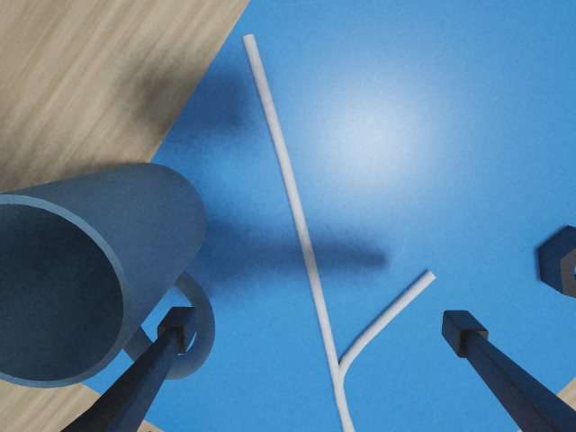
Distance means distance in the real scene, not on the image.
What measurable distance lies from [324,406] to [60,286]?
18.8 cm

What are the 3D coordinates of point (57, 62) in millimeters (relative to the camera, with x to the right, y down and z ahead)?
(-134, -89, 213)

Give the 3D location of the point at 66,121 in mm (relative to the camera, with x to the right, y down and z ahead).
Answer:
(-133, -57, 220)

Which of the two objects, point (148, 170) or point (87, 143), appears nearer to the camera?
point (148, 170)

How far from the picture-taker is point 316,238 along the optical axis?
0.23m

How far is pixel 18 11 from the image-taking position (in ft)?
0.68

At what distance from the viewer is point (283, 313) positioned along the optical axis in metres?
0.24

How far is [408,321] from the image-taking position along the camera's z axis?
24.4 cm

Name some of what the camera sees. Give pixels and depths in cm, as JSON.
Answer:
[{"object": "mug", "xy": [78, 280], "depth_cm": 19.6}]

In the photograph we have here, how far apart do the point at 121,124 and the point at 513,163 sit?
23.6 cm

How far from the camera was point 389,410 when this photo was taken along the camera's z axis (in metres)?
0.26

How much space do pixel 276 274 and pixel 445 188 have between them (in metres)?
0.12

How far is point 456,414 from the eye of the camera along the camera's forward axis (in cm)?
26.0

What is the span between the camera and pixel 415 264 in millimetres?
234

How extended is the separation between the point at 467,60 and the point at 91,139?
0.22m

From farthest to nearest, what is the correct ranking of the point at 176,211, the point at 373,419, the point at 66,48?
the point at 373,419 → the point at 66,48 → the point at 176,211

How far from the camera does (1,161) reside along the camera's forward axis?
0.23m

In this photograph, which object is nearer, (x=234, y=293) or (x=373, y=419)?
(x=234, y=293)
